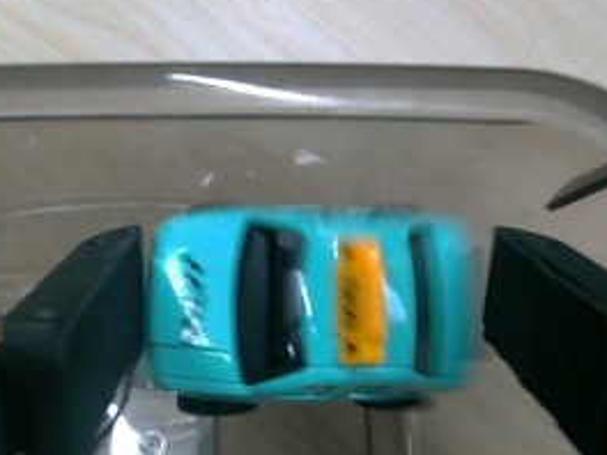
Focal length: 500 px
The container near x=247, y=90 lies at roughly 8.2 cm from the camera.
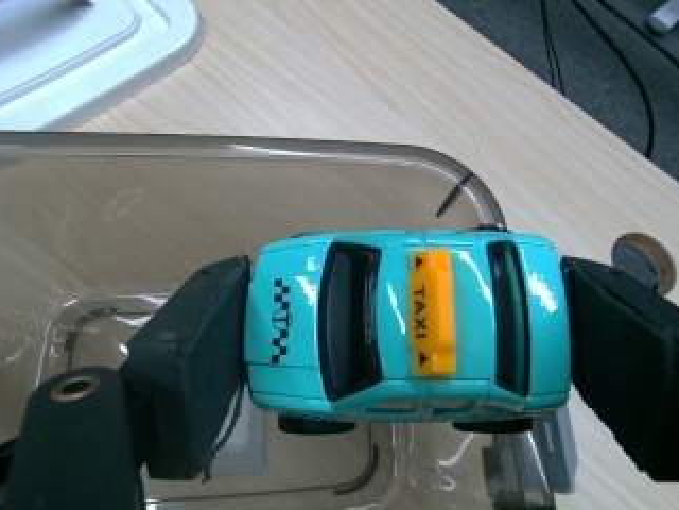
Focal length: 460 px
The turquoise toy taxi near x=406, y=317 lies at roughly 7.5 cm from the camera.
